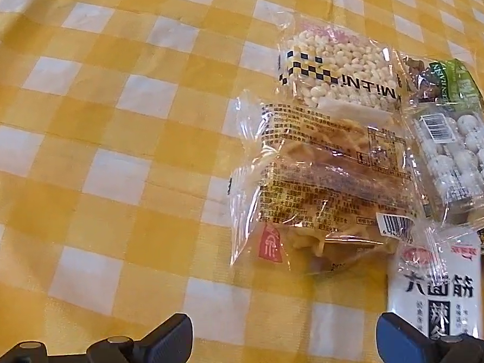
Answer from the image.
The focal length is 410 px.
In a left-to-right scan of the image, is the crisp bag seen at <322, 189> met after or before the midpoint?
(A) before
(B) after
B
If this picture were projected onto a screen, which side would the crisp bag seen at <322, 189> be on for the audience in front: left or right?
(A) left
(B) right
B
